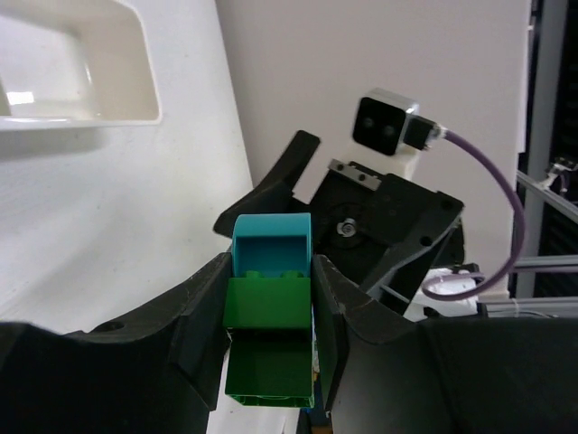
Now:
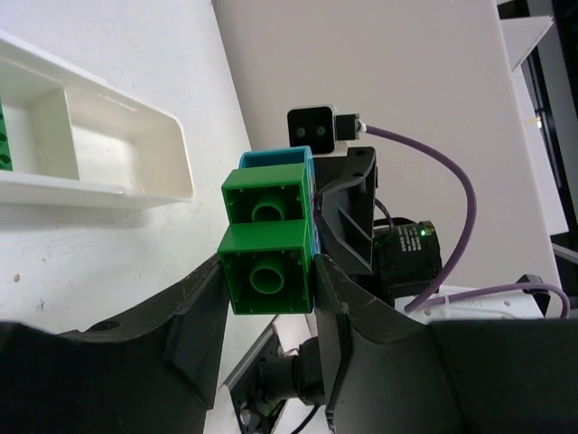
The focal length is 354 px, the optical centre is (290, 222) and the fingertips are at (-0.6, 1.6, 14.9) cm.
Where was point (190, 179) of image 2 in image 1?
[154, 94]
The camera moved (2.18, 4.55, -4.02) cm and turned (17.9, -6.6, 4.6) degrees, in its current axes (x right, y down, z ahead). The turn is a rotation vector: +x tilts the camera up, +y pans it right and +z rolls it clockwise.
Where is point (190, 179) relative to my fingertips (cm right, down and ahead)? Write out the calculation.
In image 1: (154, 94)
Lens distortion: small
Corrected for the turn = (154, 94) rotated by (-17.9, 6.6, -4.6) degrees = (201, 221)
Parallax in y = 221 − 179 = 42 px
Pixels from centre = 221 − 222 = -1 px
Depth = (focal length × move down − pixels from centre × move ahead) / parallax = (354 × 4.55 − (-1) × (-4.02)) / 42 = (1610.7 − 4.02) / 42 = 1606.68 / 42 = 38.3 cm
Right of the camera = (x − centre x) × depth / focal length = (190 − 290) × 38.3 / 354 = -10.8 cm
Down from the camera = (y − centre y) × depth / focal length = (179 − 222) × 38.3 / 354 = -4.7 cm
From the fingertips = (right, down, depth) − fingertips = (-10.8, -4.7, 38.3) − (-0.6, 1.6, 14.9) = (-10.2, -6.3, 23.4) cm
Between the fingers? no
